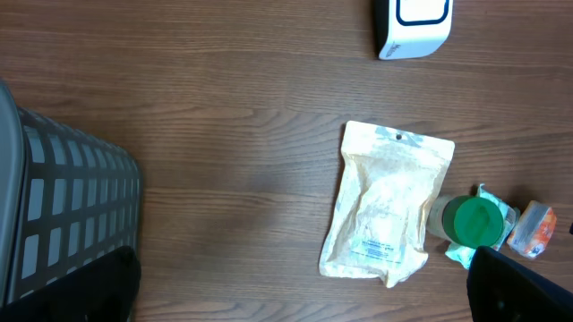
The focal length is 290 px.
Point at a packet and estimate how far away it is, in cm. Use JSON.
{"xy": [397, 160], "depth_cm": 41.9}
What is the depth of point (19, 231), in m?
0.159
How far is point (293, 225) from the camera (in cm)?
42.9
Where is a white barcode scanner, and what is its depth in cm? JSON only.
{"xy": [413, 21], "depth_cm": 38.5}
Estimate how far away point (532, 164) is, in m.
0.458
